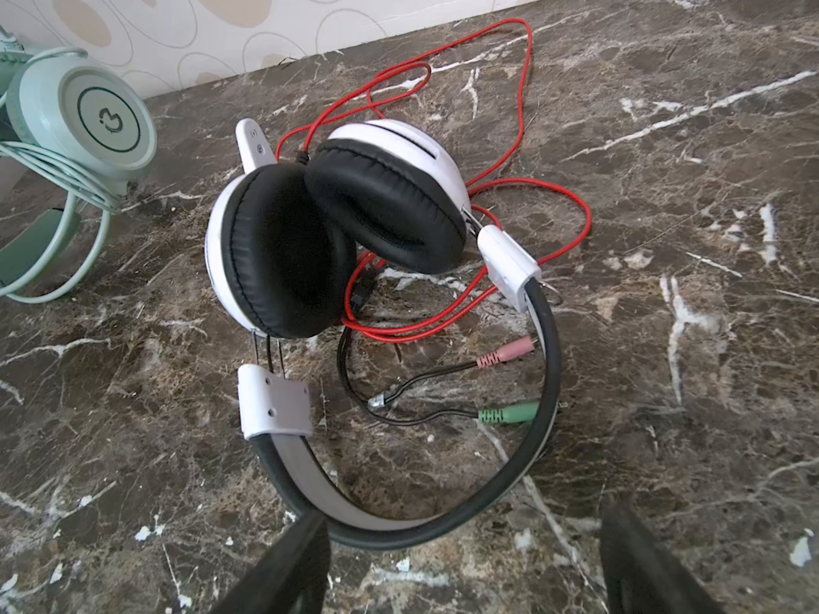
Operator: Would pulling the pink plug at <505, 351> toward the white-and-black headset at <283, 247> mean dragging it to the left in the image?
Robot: yes
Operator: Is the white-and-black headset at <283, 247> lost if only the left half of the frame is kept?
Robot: no
